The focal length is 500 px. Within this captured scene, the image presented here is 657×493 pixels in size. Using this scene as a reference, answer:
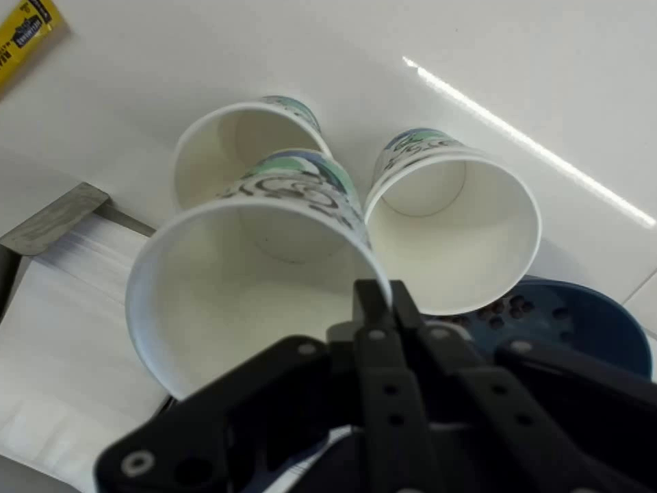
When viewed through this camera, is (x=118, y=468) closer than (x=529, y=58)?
Yes

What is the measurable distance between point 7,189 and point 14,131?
0.05 metres

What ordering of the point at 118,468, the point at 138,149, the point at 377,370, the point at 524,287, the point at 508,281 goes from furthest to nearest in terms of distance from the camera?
the point at 524,287 → the point at 138,149 → the point at 508,281 → the point at 377,370 → the point at 118,468

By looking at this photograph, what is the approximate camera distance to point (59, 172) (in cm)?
37.3

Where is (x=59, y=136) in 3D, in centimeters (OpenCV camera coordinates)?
(-20.0, -8.2, 36.1)

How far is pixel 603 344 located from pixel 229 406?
0.37 metres

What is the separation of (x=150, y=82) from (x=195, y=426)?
12.06 inches

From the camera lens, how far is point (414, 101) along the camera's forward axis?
13.54 inches

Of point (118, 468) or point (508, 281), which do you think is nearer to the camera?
point (118, 468)

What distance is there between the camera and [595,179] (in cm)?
36.5

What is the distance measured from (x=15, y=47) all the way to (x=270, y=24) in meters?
0.17

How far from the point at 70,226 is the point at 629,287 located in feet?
1.34

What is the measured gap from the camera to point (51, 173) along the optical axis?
373 mm

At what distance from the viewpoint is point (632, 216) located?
37.6cm

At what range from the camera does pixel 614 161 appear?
359 millimetres

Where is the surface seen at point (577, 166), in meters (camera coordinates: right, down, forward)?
(0.171, -0.056, 0.361)

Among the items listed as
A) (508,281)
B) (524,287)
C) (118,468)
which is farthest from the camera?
(524,287)

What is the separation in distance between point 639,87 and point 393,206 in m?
0.17

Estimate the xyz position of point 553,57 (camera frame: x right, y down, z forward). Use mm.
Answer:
(142, -120, 331)

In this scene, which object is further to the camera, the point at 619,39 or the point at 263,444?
the point at 619,39

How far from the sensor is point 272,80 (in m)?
0.34

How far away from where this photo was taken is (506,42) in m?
0.33

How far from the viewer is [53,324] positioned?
0.33 metres
